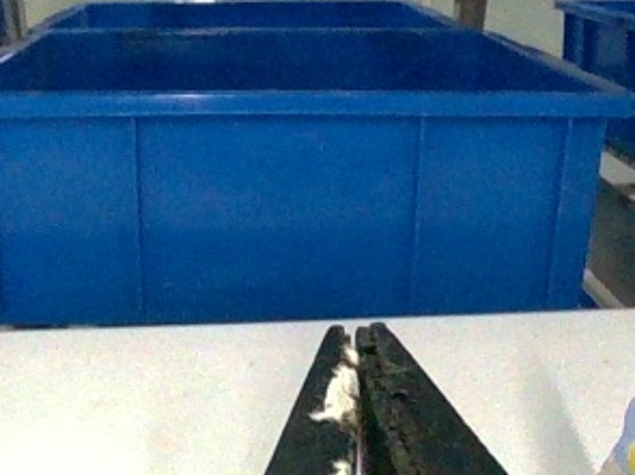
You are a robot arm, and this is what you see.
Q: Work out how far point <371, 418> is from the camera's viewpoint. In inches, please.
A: That's 3.5 in.
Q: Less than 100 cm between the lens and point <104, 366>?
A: yes
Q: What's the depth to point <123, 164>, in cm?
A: About 57.2 cm from the camera.
